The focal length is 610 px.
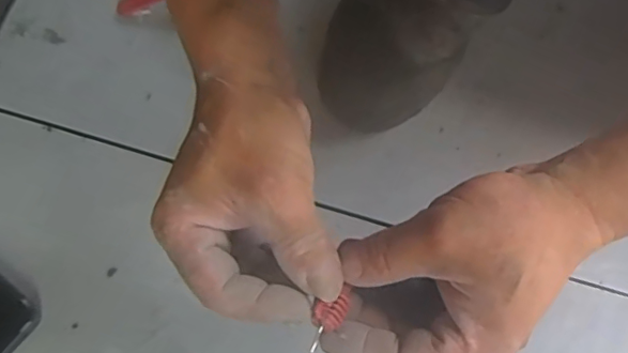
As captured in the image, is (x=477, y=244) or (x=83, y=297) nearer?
(x=477, y=244)

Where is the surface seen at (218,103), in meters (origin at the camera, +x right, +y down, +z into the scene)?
(-0.041, -0.032, 0.268)

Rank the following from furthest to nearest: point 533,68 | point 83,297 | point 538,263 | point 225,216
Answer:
1. point 533,68
2. point 83,297
3. point 225,216
4. point 538,263

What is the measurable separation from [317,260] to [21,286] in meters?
0.275

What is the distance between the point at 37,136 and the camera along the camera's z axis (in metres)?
0.486

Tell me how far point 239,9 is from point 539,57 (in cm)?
30.6

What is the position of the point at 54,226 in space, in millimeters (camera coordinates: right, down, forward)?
(-191, 37, 456)

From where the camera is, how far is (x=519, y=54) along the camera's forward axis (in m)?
0.496

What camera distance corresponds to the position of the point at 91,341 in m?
0.434

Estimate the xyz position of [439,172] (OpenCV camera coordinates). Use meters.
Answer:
(0.097, -0.003, 0.463)

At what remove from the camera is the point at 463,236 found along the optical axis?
0.241 meters

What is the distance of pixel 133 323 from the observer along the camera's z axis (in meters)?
0.439

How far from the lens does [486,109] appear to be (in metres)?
0.480

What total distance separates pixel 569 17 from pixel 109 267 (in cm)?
42.0

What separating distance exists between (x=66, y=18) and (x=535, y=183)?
42.3 centimetres

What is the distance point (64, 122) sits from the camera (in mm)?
490

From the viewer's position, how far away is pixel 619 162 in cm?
24.3

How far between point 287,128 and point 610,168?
0.135 meters

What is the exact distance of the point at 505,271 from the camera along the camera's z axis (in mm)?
237

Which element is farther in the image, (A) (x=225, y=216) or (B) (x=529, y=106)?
(B) (x=529, y=106)

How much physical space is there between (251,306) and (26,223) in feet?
0.892

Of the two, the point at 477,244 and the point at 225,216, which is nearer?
the point at 477,244

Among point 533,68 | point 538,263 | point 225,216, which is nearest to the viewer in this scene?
point 538,263
